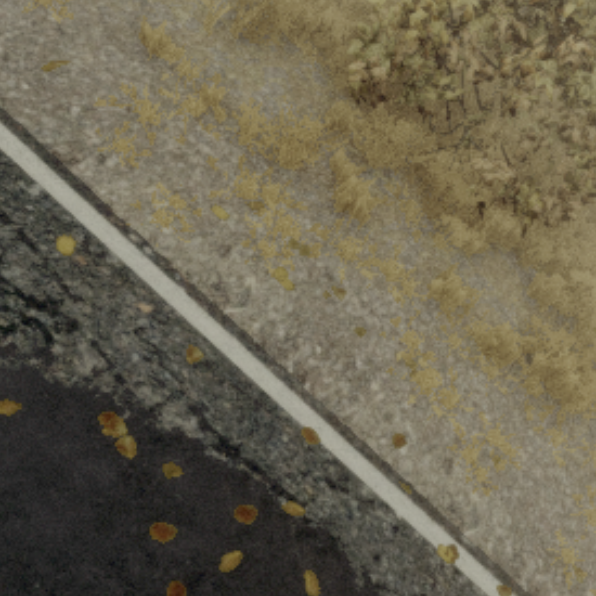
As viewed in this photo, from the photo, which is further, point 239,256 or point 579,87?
point 579,87

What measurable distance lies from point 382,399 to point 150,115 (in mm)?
3010

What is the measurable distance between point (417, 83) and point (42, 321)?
14.7ft

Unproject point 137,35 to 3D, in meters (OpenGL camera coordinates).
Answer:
(-1.38, 2.35, -6.45)

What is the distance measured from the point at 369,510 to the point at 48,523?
6.69 ft

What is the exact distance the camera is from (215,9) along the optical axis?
7134 mm

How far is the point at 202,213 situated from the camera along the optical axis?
574 cm

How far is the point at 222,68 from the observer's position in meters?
6.73

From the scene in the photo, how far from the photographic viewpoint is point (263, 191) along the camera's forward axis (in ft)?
19.6

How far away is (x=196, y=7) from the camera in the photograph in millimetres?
7014

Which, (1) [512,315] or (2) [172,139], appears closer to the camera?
(2) [172,139]

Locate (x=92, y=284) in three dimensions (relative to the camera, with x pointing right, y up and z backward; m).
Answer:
(-1.31, 0.09, -4.80)

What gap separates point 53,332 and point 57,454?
771 millimetres

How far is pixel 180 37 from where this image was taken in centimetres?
669

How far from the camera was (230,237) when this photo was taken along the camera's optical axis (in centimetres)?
575

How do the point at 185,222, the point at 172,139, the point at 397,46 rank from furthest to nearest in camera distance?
the point at 397,46 > the point at 172,139 > the point at 185,222

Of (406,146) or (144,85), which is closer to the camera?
(144,85)

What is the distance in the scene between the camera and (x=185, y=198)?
574 centimetres

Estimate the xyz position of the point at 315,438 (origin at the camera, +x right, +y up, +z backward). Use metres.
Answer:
(0.15, -0.99, -4.93)

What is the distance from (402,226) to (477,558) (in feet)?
10.3

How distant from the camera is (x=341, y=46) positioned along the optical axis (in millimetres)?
7571

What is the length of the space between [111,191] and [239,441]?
214 cm

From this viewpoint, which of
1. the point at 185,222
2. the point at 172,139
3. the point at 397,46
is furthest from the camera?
the point at 397,46
